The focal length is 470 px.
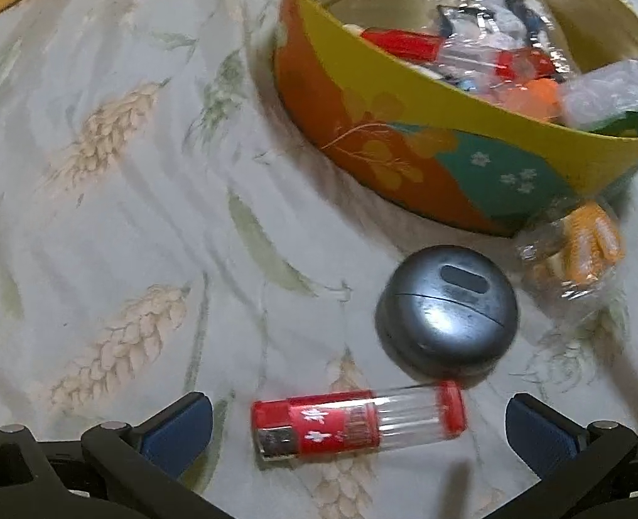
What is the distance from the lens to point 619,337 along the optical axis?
22.2 cm

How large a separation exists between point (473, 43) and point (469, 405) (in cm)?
20.4

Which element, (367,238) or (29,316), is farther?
(367,238)

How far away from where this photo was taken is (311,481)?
0.566 feet

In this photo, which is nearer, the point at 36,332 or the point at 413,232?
the point at 36,332

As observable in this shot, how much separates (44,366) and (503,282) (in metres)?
0.213

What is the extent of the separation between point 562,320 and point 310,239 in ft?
0.460

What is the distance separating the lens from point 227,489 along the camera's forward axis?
167 mm

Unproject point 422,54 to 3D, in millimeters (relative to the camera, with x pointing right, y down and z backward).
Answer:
(56, -116, -242)

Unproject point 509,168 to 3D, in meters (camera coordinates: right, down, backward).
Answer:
(0.091, -0.045, -0.209)

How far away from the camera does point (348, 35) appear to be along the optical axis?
0.199 meters

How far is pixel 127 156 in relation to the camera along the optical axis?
236mm

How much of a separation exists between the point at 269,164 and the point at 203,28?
136 millimetres

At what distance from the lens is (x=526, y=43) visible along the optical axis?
31.0cm

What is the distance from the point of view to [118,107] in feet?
0.827

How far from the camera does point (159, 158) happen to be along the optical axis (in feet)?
0.785

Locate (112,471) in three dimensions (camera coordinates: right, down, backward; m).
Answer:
(-0.040, 0.039, -0.075)

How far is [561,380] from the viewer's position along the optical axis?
207 mm

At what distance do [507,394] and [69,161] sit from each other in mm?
256

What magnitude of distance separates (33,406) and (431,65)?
0.259m
